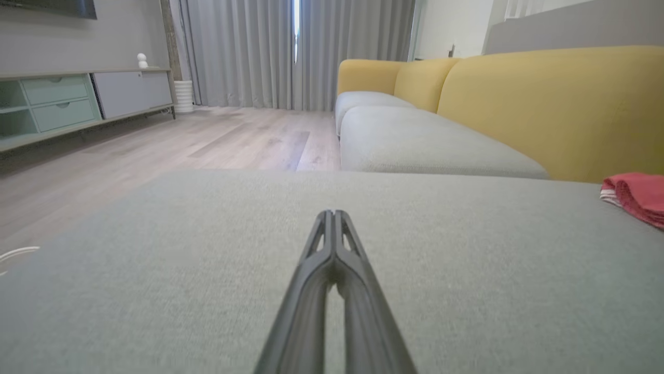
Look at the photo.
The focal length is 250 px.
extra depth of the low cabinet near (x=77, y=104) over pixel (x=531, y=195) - 113.8 centimetres
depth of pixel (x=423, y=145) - 74.4 centimetres
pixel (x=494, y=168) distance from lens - 67.2 centimetres
